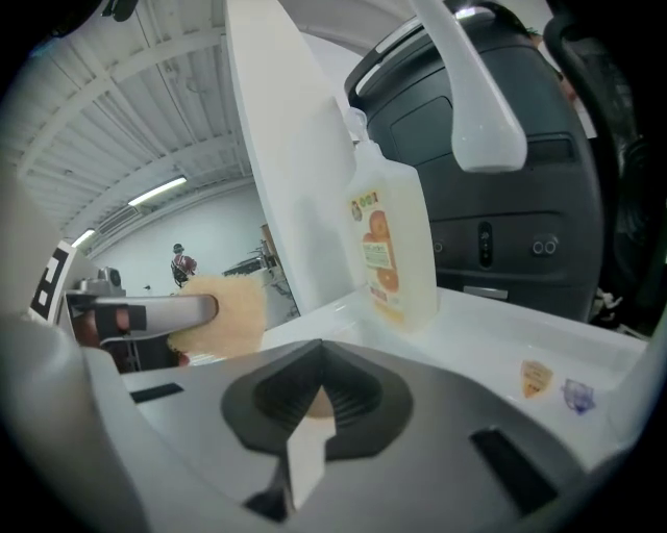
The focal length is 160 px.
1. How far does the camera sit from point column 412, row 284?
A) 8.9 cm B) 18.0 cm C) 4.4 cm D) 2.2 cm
B) 18.0 cm
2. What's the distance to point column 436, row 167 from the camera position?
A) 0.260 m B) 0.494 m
A) 0.260 m
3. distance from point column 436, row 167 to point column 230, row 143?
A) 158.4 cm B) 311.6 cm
B) 311.6 cm
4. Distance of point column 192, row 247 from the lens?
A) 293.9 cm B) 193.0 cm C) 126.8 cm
A) 293.9 cm
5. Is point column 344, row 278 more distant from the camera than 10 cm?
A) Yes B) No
A) Yes
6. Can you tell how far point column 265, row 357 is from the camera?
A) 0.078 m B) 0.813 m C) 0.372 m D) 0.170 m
A) 0.078 m
